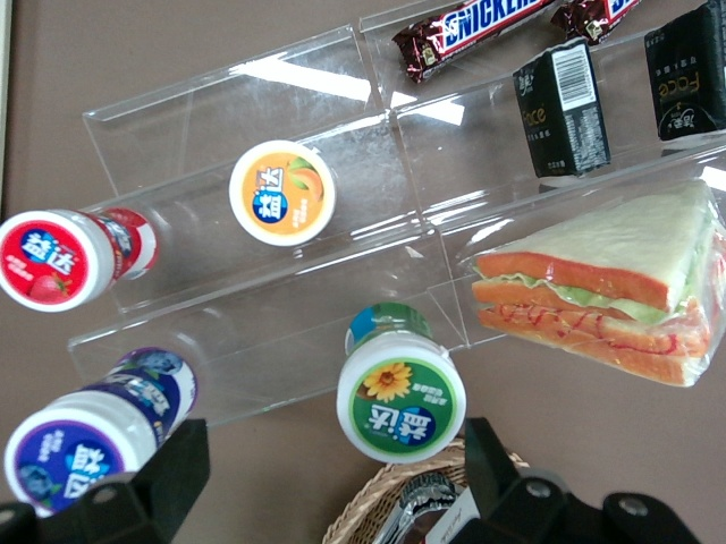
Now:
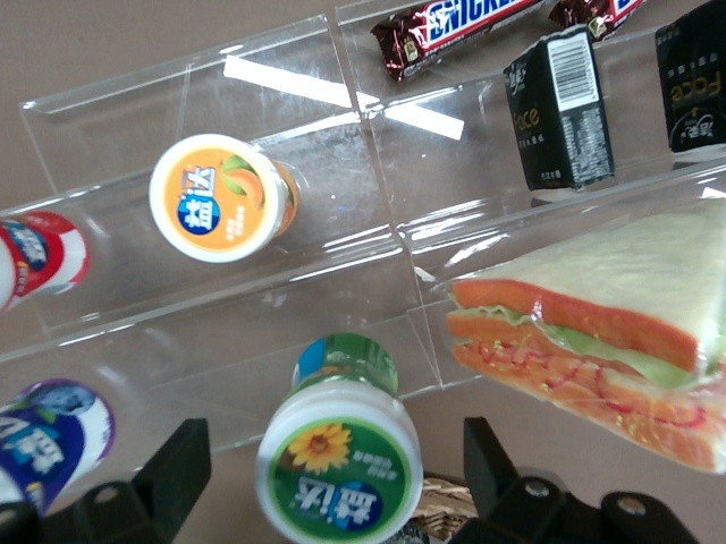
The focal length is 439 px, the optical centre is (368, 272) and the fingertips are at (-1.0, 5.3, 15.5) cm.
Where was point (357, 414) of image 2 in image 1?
[414, 355]
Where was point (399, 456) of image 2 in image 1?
[448, 386]
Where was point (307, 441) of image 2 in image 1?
[378, 376]
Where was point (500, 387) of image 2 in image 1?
[519, 341]
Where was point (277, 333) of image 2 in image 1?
[329, 306]
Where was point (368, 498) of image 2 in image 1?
[424, 419]
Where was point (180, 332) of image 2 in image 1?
[250, 306]
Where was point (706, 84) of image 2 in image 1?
[687, 82]
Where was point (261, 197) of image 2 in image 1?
[321, 191]
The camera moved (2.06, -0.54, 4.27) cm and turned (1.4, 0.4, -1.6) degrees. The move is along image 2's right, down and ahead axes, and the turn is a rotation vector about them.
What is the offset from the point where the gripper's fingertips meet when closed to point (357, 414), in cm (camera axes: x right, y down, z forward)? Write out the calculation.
In image 1: (414, 355)
Lens distortion: small
With the camera's turn undone = (414, 355) rotated by (-1.4, -0.4, 1.6) degrees = (409, 367)
Shift in x = 409 - 357 = 52 px
Pixels from centre = 409 - 368 = 41 px
Depth = (focal length · move right - pixels from centre · move ahead) / shift = (439 · 2.06 - 41 · 4.27) / 52 = (904.34 - 175.07) / 52 = 729.27 / 52 = 14.0 cm
Right of the camera = (x - centre x) · depth / focal length = (357 - 368) · 14.0 / 439 = -0.4 cm
Down from the camera = (y - centre y) · depth / focal length = (414 - 272) · 14.0 / 439 = 4.5 cm
Offset = (right, down, depth) - fingertips = (-0.4, 4.5, 14.0) - (-1.0, 5.3, 15.5) = (0.6, -0.8, -1.5) cm
Is that point where the fingertips would close? yes
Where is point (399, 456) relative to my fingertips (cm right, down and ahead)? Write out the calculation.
In image 1: (448, 386)
Lens distortion: small
With the camera's turn undone = (448, 386) rotated by (-1.4, -0.4, 1.6) degrees = (442, 400)
Shift in y = 400 - 456 = -56 px
Pixels from centre = 400 - 272 = 128 px
Depth = (focal length · move down - pixels from centre · move ahead) / shift = (439 · (-0.54) - 128 · 4.27) / (-56) = (-237.06 - 546.56) / (-56) = -783.62 / (-56) = 14.0 cm
Right of the camera = (x - centre x) · depth / focal length = (399 - 368) · 14.0 / 439 = 1.0 cm
Down from the camera = (y - centre y) · depth / focal length = (456 - 272) · 14.0 / 439 = 5.9 cm
Offset = (right, down, depth) - fingertips = (1.0, 5.9, 14.0) - (-1.0, 5.3, 15.5) = (2.0, 0.6, -1.5) cm
Is that point where the fingertips would close? yes
